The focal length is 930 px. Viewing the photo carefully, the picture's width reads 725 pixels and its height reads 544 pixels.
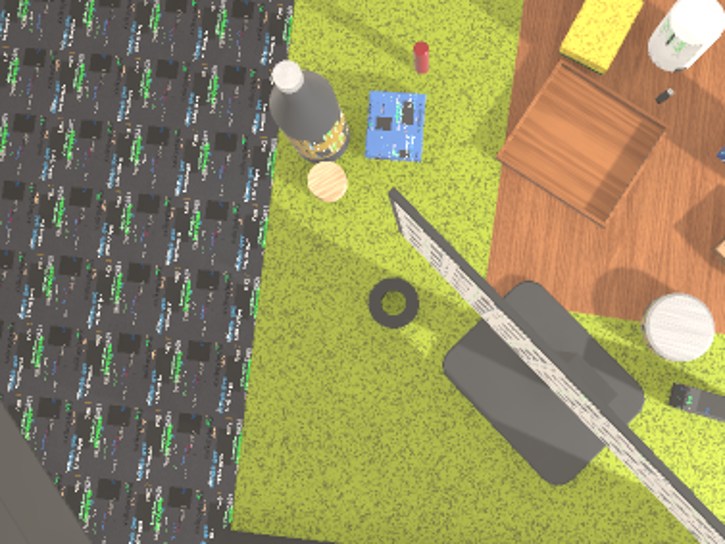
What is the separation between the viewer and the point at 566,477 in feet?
3.85

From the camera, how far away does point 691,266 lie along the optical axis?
1189mm

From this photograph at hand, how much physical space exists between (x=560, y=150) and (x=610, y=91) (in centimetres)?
10.1

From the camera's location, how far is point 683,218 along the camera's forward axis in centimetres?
119.3

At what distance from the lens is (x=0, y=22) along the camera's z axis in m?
2.12

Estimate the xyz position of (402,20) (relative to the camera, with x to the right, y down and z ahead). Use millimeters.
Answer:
(55, -341, 1238)

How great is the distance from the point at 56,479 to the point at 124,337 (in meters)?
0.33

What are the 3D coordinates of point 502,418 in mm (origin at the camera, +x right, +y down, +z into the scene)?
(177, 184, 1184)

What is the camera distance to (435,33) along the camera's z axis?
123.4 cm

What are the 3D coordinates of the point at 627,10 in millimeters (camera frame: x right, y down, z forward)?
(346, -340, 1183)

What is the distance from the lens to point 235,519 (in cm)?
121.1

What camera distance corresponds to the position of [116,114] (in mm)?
2089

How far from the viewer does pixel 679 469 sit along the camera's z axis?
1.17 m

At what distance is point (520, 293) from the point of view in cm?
119.3
